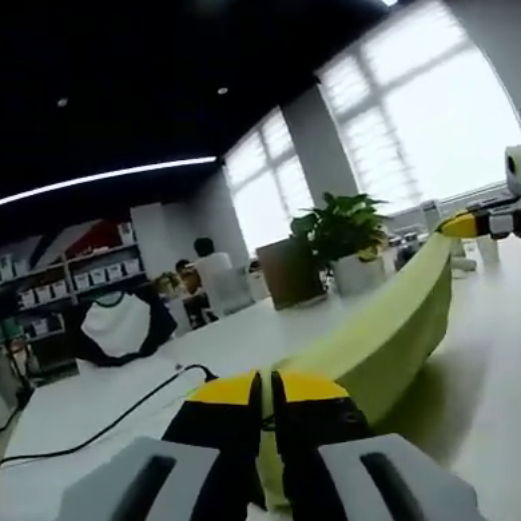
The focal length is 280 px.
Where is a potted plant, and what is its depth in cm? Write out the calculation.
Location: (345, 235)
Opposite edges: (318, 264), (380, 215)
Apparent size = √((380 - 318)² + (264 - 215)²) = 79 px
Real size ≈ 29.1 cm
Distance = focal length · real size / apparent size = 280 · 29.1 / 79 = 103.1 cm
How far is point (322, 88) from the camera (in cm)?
270.5
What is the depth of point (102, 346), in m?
0.896
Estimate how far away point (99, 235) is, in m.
4.559
